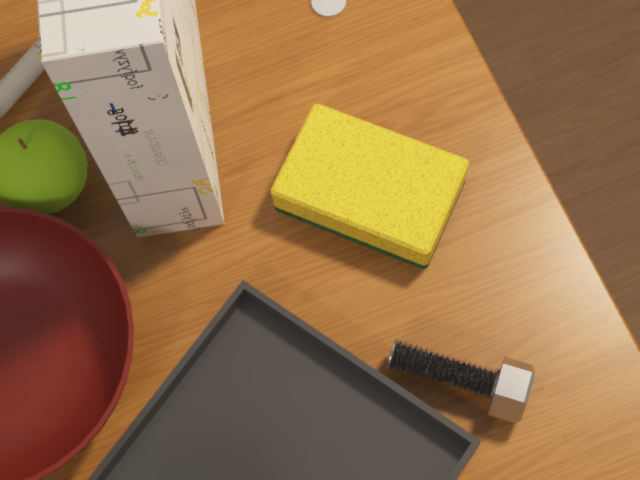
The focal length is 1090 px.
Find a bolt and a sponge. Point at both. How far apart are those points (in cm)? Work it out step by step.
Bolt: at (496, 384), depth ≈ 61.6 cm
Sponge: at (369, 185), depth ≈ 66.1 cm
Difference across the image ≈ 13.5 cm
Depth difference = 66.1 − 61.6 = 4.5 cm
Distance = √(difference across the image² + depth difference²) = √(13.5² + 4.5²) = 14.2 cm
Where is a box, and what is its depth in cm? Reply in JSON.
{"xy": [138, 104], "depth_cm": 53.5}
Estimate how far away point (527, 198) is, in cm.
68.4
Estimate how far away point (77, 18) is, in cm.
49.5
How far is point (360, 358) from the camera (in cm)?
65.1
